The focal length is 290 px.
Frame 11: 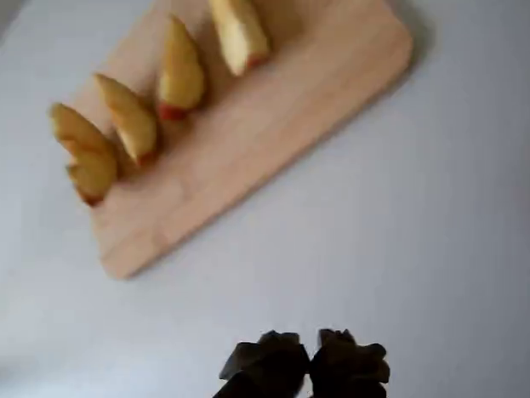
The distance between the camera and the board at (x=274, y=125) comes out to 0.182 meters.
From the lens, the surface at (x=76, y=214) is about 0.255 meters away.
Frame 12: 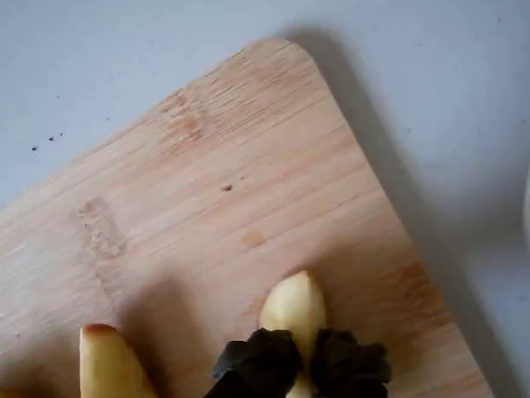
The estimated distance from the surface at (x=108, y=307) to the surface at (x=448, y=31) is 0.170 meters.
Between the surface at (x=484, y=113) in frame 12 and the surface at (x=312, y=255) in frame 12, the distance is 0.078 meters.
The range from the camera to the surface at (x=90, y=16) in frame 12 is 0.130 meters.
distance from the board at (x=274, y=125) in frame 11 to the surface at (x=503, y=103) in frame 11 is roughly 0.109 meters
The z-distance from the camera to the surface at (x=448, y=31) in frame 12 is 0.113 meters.
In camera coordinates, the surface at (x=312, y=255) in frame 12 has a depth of 0.112 meters.
